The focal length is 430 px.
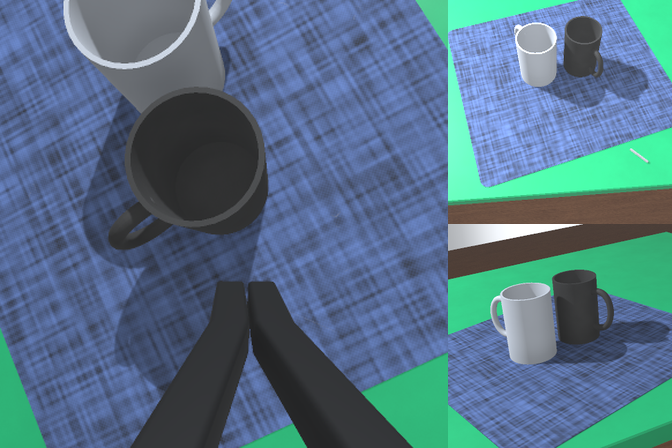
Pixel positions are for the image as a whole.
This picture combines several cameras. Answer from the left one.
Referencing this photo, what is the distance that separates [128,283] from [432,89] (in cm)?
25.4

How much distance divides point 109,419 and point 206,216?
0.528ft

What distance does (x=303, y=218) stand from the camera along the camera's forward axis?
30.5 cm

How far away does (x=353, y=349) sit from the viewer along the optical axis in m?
0.296

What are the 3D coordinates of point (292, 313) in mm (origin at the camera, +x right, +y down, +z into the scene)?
(47, 61, 302)

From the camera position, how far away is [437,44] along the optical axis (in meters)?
0.301

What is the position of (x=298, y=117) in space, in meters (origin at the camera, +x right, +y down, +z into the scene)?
(0.053, -0.077, 0.309)

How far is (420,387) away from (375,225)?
0.108 meters

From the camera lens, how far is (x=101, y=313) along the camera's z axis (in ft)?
1.042

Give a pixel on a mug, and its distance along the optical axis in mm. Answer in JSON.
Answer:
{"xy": [193, 167], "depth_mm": 312}

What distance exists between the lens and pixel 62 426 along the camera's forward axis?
31.6 cm

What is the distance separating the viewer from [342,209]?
11.88 inches

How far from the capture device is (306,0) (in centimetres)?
31.4

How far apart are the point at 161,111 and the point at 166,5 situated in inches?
4.24

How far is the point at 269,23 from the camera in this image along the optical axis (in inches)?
12.44
